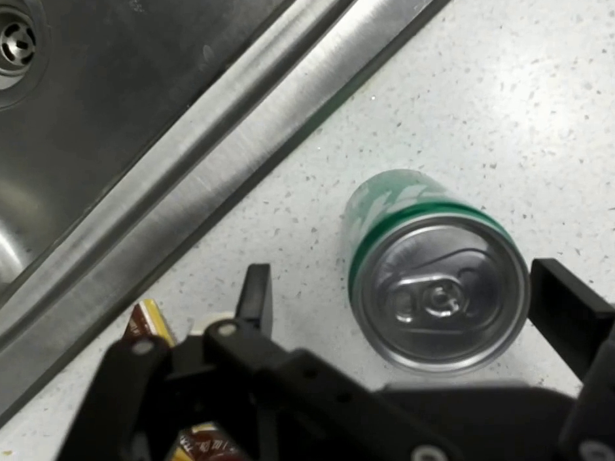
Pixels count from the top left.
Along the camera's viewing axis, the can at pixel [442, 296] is 0.147 m out.
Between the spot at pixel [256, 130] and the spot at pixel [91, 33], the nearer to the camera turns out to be the spot at pixel [256, 130].
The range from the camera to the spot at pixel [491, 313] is 0.147 m.
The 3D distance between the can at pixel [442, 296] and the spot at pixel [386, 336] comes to 0.021 m.
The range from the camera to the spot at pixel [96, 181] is 0.379 m.
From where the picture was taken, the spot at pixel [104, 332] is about 0.270 m away.
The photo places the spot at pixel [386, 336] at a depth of 0.150 m.
